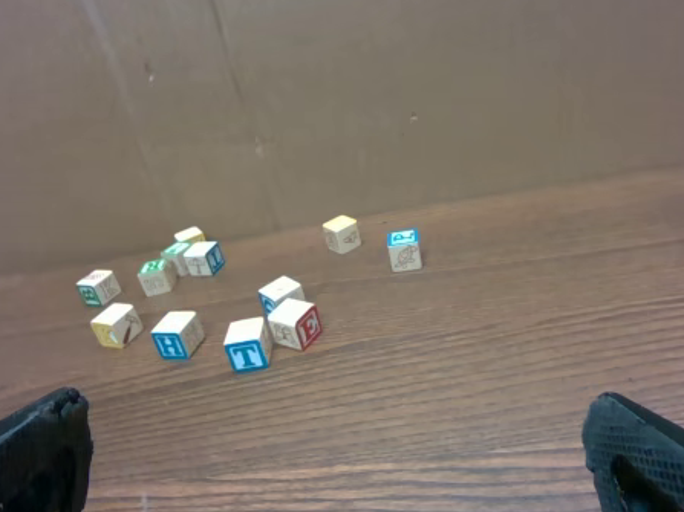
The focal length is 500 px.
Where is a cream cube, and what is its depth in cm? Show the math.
Pixel: (117, 324)
Endpoints: (99, 338), (135, 313)
Apparent size = sqrt((135 - 99)^2 + (338 - 313)^2) = 44 px
Physical size ≈ 4.0 cm
Distance from the camera = focal length * physical size / apparent size = 500 * 4.0 / 44 = 45.5 cm
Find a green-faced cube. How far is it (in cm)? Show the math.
Pixel: (100, 288)
Endpoints: (83, 299), (114, 276)
Apparent size = sqrt((114 - 83)^2 + (299 - 276)^2) = 39 px
Physical size ≈ 4.2 cm
Distance from the camera = focal length * physical size / apparent size = 500 * 4.2 / 39 = 53.8 cm
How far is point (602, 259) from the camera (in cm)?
44.5
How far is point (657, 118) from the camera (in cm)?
56.5
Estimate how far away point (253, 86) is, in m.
0.58
